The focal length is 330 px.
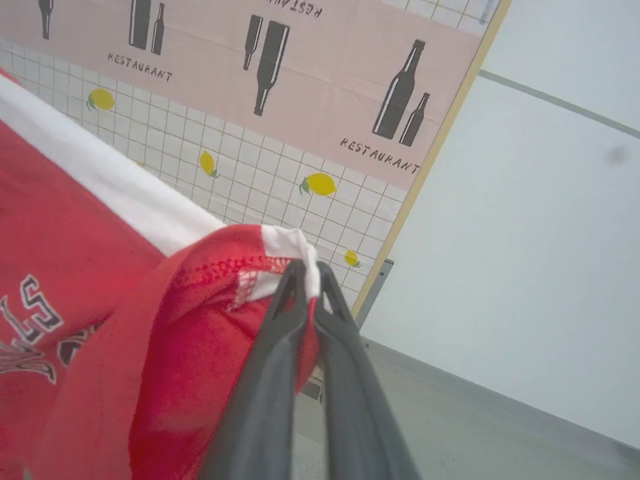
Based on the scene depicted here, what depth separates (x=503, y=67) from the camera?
727 millimetres

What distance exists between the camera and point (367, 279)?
31.29 inches

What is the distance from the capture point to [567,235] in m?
0.821

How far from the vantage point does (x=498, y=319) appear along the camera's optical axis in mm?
934

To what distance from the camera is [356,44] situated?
0.624 meters

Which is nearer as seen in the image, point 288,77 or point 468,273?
point 288,77

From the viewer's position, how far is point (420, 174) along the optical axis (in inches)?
27.30

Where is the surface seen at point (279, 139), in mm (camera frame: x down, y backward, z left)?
(-223, -720, 89)

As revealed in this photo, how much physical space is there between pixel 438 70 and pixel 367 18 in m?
0.163

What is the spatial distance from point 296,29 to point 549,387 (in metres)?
1.151

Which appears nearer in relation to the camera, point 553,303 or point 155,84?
point 155,84

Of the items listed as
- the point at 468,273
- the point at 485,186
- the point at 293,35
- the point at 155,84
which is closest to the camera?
the point at 293,35

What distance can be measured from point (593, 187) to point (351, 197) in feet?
1.819

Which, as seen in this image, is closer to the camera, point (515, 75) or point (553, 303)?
point (515, 75)

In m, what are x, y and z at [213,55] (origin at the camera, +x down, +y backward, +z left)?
(-0.392, -0.675, 0.226)

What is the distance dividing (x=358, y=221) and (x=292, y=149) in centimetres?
21.9

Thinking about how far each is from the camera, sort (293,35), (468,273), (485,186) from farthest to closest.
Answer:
(468,273) > (485,186) > (293,35)

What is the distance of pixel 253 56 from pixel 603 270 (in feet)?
3.153

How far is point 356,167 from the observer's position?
71.0 centimetres

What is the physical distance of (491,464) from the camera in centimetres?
91.6

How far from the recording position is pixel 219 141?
749 millimetres

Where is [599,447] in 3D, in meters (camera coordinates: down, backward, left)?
(0.639, -1.031, -0.860)

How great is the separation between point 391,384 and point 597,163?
2.558 feet
